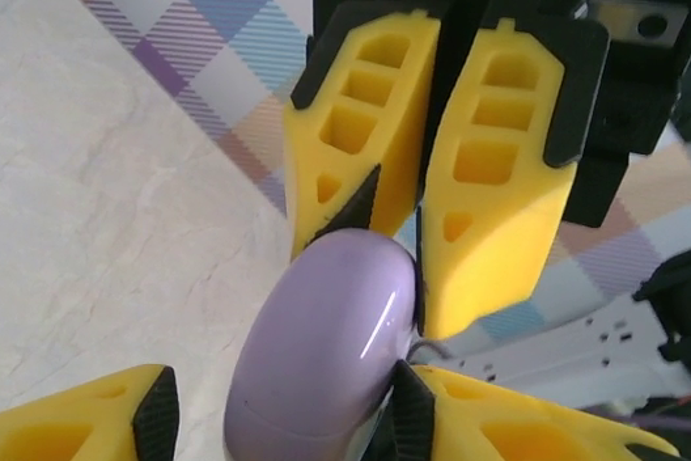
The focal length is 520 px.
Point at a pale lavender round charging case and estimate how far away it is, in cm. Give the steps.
Location: (329, 339)
Edges: (248, 338), (384, 397)
Apparent size = √((384 - 248)² + (397 - 338)²) = 148 px
Physical size ≈ 2.5 cm
Depth = focal length × physical size / apparent size = 520 × 2.5 / 148 = 8.8 cm
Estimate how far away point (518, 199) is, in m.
0.090
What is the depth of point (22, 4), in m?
0.564
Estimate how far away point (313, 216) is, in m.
0.100
